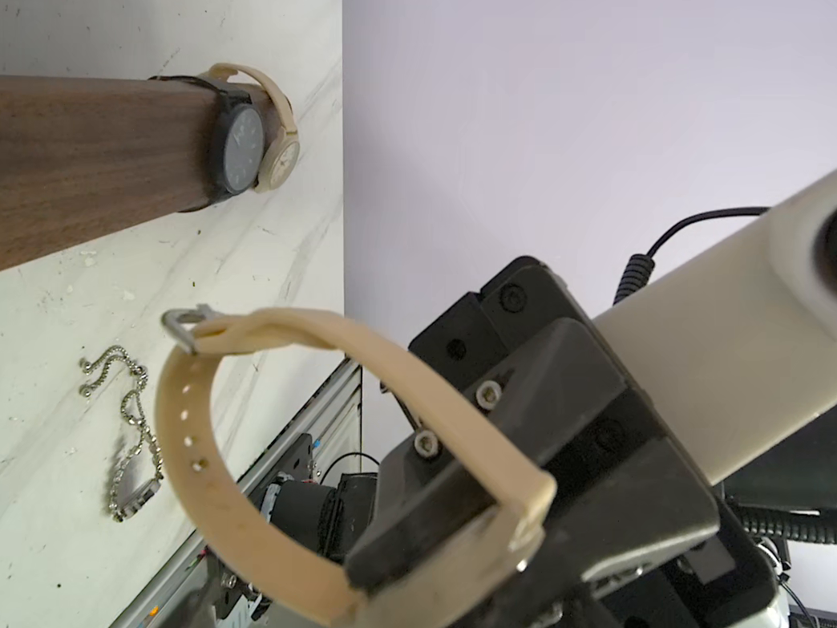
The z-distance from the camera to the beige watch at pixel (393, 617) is 0.077 meters.
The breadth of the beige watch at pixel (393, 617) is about 0.067 meters.
